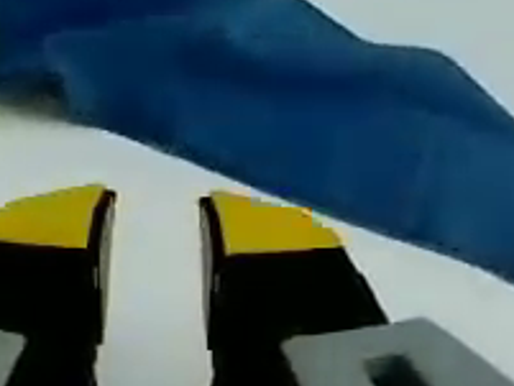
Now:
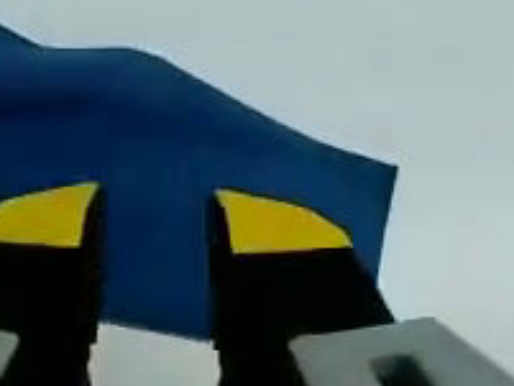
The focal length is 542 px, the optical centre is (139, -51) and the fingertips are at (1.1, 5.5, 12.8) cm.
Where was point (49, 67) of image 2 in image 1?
[371, 58]
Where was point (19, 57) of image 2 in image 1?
[349, 47]
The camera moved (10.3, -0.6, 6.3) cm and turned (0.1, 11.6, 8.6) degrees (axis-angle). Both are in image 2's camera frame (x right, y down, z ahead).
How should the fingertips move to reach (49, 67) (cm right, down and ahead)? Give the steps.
In image 1: (371, 58)
Lens distortion: too large to triangulate
Depth ≈ 19.5 cm
Right of the camera ≈ -3.3 cm
Down from the camera ≈ 4.4 cm
Offset = (right, down, depth) - fingertips = (-3.3, 4.4, 19.5) - (1.1, 5.5, 12.8) = (-4.4, -1.1, 6.7) cm
Would closing now pinch that exact spot? no
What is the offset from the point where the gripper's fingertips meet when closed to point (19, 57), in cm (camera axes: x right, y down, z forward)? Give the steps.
In image 1: (349, 47)
Lens distortion: too large to triangulate
Depth ≈ 19.7 cm
Right of the camera ≈ -4.5 cm
Down from the camera ≈ 4.1 cm
Offset = (right, down, depth) - fingertips = (-4.5, 4.1, 19.7) - (1.1, 5.5, 12.8) = (-5.6, -1.4, 6.9) cm
Would closing now pinch that exact spot? no
